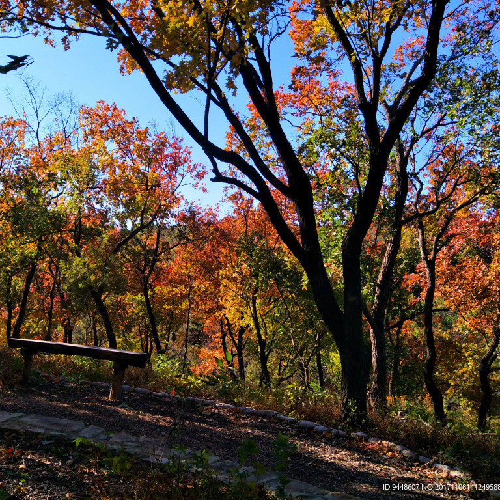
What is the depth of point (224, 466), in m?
3.781
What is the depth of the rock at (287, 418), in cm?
585.2
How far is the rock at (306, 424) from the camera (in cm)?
565.2
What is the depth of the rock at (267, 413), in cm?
601.6
